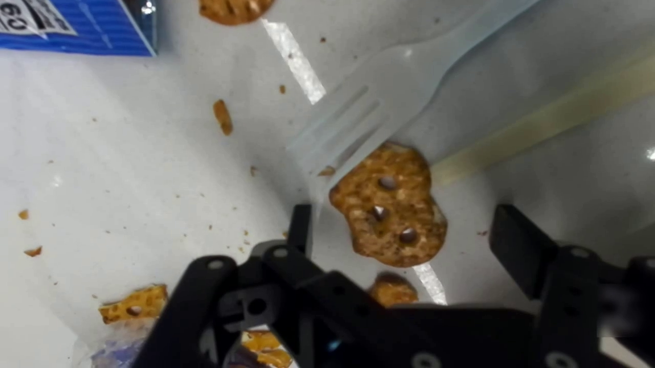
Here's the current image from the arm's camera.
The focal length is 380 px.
- In this picture, how far from the camera is the bench at x=148, y=154? Report lengths in inches. Reply in plain English.
- Maybe 6 inches.
- Measure the bench at x=148, y=154 to the pretzel at x=396, y=203, straight line. Report lengths in inches. Reply in plain English.
- It comes to 4 inches.
- Say the depth of the pretzel at x=396, y=203. Report lengths in inches. Reply in plain English.
- 6 inches.
- At what distance from the camera does the surface at x=448, y=119 appear? Report lengths in inches. Reply in plain English.
- Its depth is about 6 inches.
- Which of the surface at x=594, y=299 and the surface at x=133, y=170 is at the greater distance from the camera? Reply in plain English.
- The surface at x=133, y=170.
